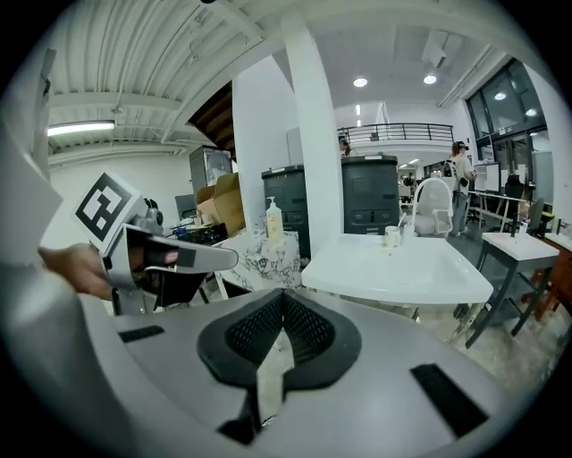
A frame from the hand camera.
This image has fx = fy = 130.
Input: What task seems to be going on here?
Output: Possibly handling an object with hand-held grippers
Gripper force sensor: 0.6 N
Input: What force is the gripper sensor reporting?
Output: 0.6 N
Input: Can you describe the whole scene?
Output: A wide fisheye view shows a bright indoor workspace with white walls, a white pillar and large dark bins. In front there is a gripper with dark, textured fingers, and at the left a hand is near another device carrying a black-and-white square marker. A white table, a marble-patterned surface with a pump bottle, and a person standing in the background are also visible.
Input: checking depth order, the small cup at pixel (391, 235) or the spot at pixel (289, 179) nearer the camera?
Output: the small cup at pixel (391, 235)
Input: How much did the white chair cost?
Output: The photo can't show its price.
